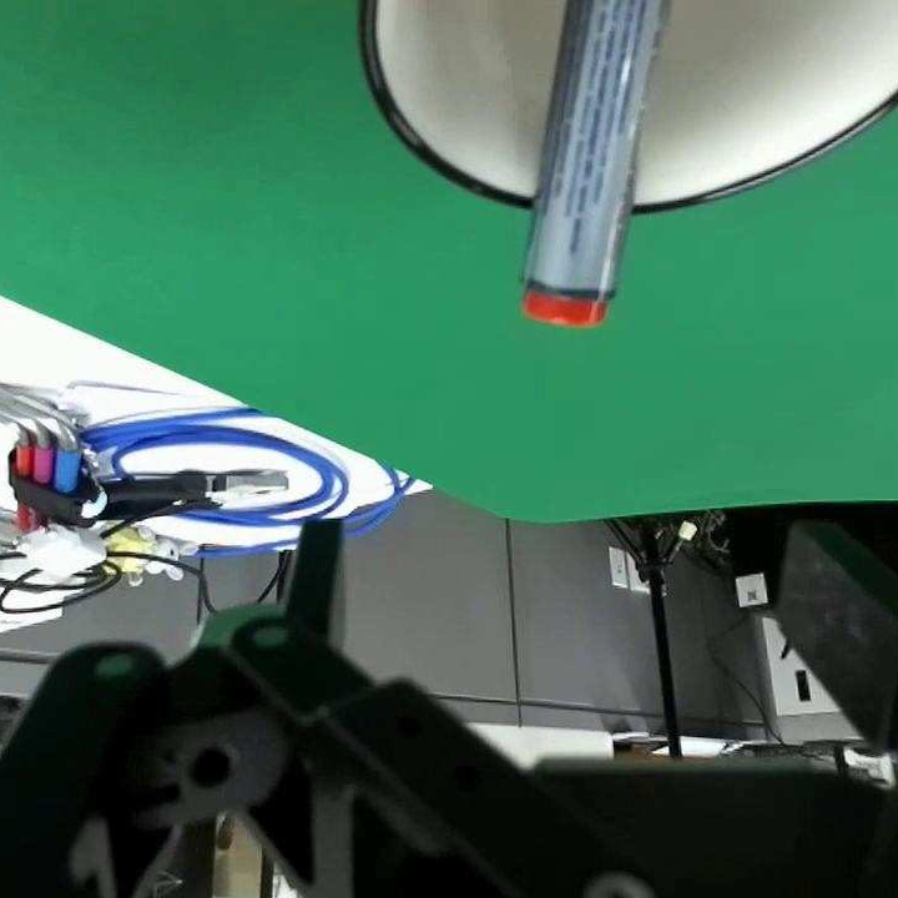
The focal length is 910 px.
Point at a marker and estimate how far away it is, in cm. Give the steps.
Location: (589, 162)
Edge pixels: (542, 152), (633, 166)
Apparent span = √((633 − 542)² + (166 − 152)²) = 92 px
Real span ≈ 1.6 cm
Distance from the camera = focal length × real span / apparent span = 910 × 1.6 / 92 = 15.8 cm
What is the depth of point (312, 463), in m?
0.637
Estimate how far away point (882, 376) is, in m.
0.455
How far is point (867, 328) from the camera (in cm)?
41.0
